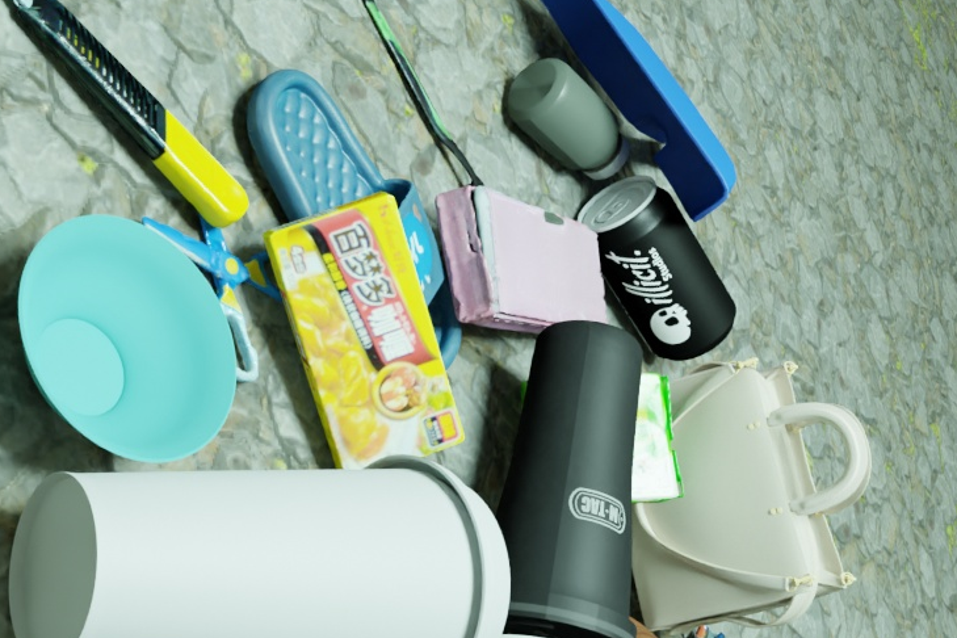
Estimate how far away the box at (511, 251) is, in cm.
85.3
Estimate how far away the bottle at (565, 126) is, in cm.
96.4
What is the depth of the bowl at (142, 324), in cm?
57.0
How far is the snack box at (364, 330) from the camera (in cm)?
69.0
